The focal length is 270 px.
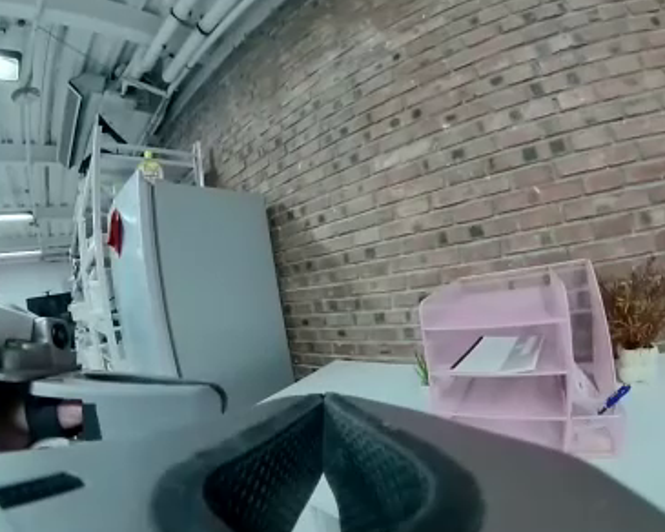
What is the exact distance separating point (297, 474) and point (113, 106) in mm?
2377

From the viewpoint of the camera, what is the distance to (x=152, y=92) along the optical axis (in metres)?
1.423

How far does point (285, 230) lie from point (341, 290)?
1.233 feet

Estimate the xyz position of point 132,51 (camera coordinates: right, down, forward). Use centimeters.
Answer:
(-139.0, -149.4, 134.0)

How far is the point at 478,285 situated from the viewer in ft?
2.436

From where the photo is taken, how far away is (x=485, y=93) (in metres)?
0.661

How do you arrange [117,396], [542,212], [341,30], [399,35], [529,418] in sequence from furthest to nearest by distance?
[341,30] → [399,35] → [542,212] → [529,418] → [117,396]

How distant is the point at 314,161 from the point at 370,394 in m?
0.861

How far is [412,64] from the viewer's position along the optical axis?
2.525 feet

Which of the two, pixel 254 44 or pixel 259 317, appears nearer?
pixel 259 317

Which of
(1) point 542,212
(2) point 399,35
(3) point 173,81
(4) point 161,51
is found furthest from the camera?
(3) point 173,81

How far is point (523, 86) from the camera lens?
23.40 inches

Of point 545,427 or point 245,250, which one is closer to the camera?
point 545,427

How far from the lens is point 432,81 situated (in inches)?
29.26

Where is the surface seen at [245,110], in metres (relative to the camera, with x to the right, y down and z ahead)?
(-0.456, -0.819, 1.282)

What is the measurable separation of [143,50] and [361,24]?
1361 millimetres

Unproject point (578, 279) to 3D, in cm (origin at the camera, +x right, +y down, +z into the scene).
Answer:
(63.6, 3.8, 57.7)

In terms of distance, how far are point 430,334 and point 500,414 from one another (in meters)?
0.181

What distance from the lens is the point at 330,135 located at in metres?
0.989

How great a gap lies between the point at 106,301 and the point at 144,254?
1.794ft

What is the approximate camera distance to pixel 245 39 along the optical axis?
125.3 cm

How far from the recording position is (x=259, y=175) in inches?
49.18

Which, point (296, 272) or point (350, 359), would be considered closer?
point (350, 359)
